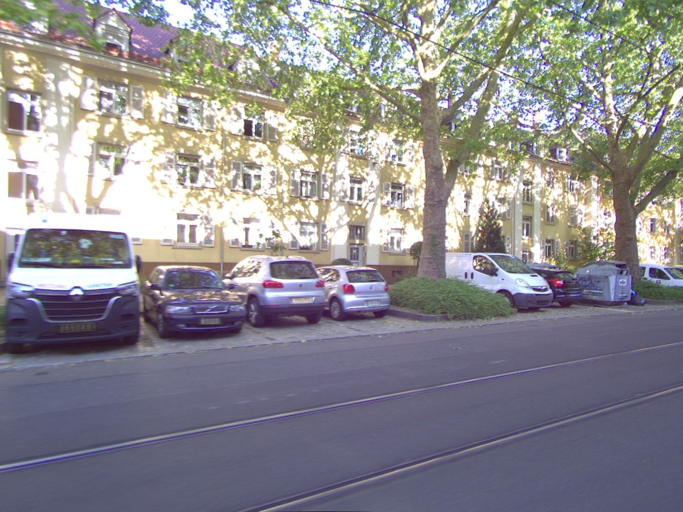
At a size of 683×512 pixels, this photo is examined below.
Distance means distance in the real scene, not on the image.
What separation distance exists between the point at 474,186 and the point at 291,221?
620 inches

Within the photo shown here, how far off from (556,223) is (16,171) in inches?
1547

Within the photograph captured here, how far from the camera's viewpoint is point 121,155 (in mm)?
19866

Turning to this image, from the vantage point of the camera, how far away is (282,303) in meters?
9.70

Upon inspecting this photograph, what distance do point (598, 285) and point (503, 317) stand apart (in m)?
7.20

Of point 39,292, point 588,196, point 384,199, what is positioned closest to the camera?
point 39,292

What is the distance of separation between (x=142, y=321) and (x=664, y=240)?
5613 cm

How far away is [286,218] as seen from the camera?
2403 centimetres

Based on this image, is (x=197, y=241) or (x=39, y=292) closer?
(x=39, y=292)

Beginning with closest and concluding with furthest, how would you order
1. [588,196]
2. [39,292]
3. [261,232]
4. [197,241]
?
[39,292]
[197,241]
[261,232]
[588,196]

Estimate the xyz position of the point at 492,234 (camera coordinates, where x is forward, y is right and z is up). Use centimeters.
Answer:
(2893, 1025, 142)

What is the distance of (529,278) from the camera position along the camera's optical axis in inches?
561

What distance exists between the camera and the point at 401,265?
28623mm

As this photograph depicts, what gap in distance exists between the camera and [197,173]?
21.5 meters

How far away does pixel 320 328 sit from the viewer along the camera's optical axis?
31.3ft

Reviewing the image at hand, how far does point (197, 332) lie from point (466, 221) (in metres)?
27.0

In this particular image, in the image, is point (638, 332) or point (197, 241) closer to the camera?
point (638, 332)

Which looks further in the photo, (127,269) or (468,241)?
(468,241)

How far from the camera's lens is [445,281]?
12.1 meters

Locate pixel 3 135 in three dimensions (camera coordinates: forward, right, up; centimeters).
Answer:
(1705, -1408, 482)

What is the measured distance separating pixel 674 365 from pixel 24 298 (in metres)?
10.1

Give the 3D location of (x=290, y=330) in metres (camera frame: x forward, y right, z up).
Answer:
(9.41, -1.16, -1.61)

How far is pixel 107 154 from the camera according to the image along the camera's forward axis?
63.8 feet
